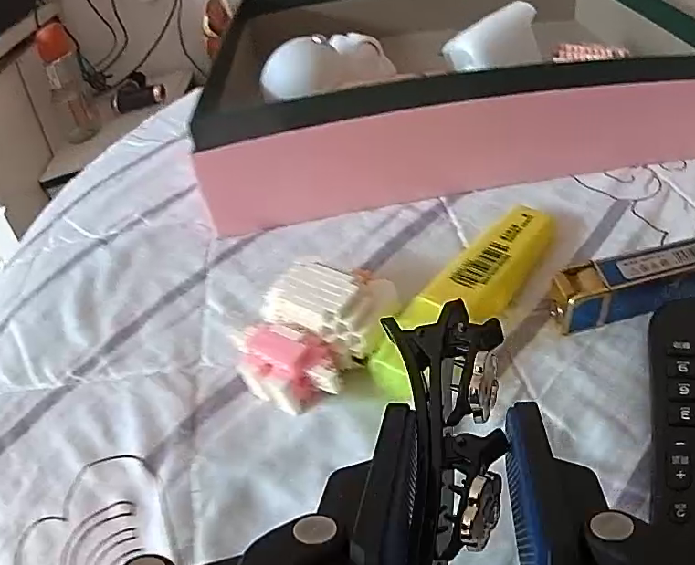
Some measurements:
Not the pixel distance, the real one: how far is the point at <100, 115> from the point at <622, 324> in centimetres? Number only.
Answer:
124.0
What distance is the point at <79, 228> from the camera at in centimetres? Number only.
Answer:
28.4
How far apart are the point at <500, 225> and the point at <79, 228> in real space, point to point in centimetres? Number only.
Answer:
22.0
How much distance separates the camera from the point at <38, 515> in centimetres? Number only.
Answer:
15.9
